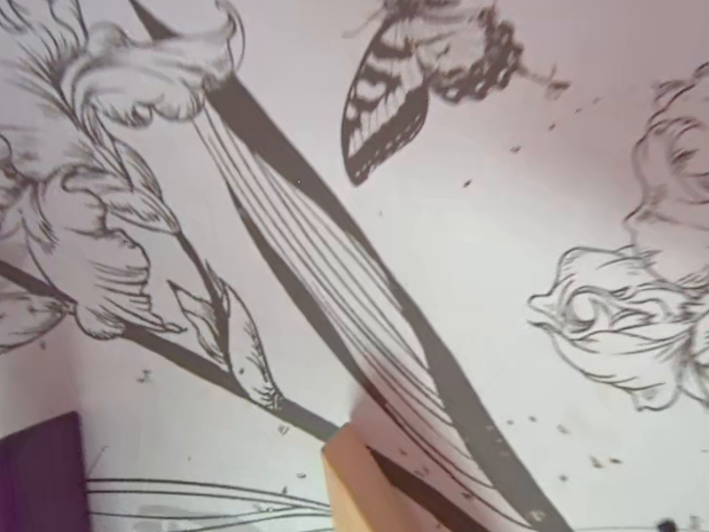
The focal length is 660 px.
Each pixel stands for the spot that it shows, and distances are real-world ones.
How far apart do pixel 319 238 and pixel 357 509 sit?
7.1 cm

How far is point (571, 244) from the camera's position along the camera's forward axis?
18.2 cm

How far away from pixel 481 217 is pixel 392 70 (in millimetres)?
48

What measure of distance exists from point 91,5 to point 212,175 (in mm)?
62

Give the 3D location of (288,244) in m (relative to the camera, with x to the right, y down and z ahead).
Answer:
(-0.017, -0.007, 0.201)

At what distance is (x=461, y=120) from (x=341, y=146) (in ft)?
0.119

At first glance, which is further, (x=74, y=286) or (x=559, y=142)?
(x=74, y=286)

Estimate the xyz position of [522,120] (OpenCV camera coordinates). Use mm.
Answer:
(50, -40, 184)

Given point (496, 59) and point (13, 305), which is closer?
point (496, 59)

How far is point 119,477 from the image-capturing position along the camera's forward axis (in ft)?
0.701

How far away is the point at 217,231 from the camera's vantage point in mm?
206

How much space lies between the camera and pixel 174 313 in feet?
0.687

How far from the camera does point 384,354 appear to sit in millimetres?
195

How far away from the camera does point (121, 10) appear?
0.696ft

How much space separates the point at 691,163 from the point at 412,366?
0.097 meters

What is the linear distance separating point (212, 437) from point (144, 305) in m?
0.042

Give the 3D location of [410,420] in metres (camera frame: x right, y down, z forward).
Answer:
(0.018, 0.041, 0.193)

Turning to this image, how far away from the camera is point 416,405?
193 millimetres

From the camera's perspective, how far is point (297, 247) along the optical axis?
0.201 metres

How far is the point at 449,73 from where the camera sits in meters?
0.189

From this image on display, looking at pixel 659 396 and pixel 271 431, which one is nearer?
pixel 659 396
